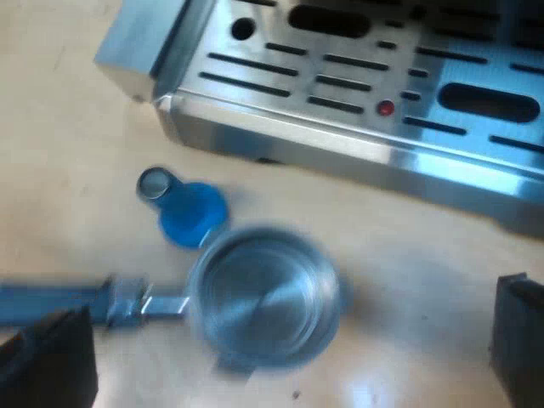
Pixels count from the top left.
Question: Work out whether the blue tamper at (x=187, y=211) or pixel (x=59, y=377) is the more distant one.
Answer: It would be the blue tamper at (x=187, y=211).

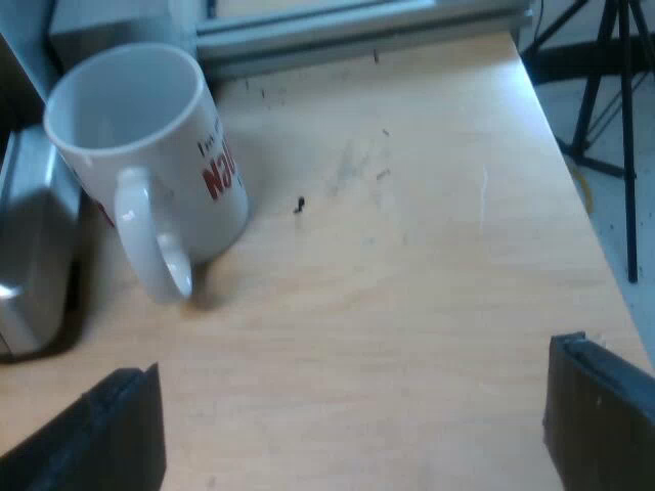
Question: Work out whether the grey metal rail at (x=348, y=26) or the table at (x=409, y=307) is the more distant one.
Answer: It would be the grey metal rail.

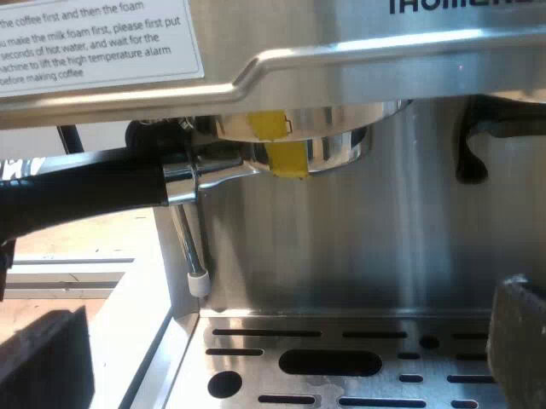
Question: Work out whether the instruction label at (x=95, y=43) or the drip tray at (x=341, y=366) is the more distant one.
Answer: It would be the drip tray.

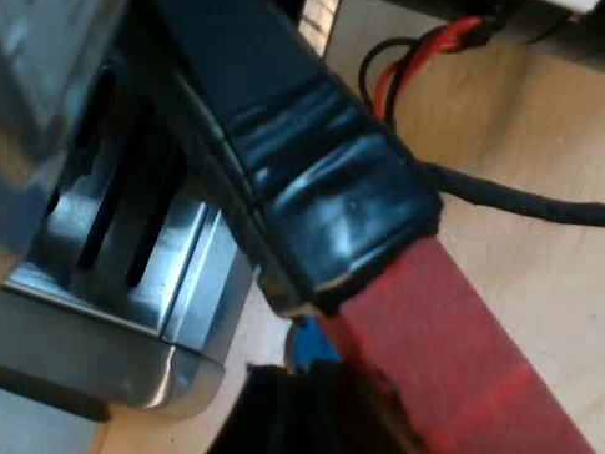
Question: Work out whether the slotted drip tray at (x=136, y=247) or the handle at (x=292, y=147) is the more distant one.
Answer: It would be the slotted drip tray.

